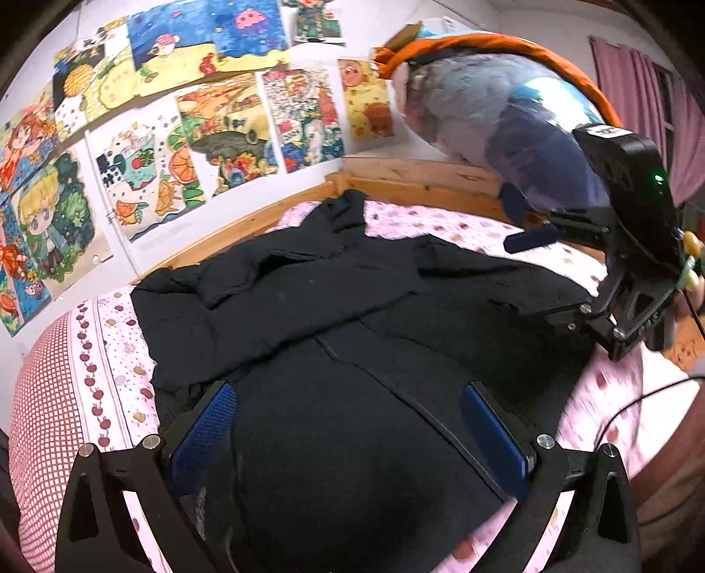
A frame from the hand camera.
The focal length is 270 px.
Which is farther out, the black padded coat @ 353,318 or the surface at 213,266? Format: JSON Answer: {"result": "surface at 213,266"}
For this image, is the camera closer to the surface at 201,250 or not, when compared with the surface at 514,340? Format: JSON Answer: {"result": false}
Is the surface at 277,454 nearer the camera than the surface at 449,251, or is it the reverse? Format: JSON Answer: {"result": "surface at 277,454"}
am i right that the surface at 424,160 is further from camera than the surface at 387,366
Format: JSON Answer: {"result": true}
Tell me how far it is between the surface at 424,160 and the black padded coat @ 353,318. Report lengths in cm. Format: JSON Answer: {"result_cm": 55.3}
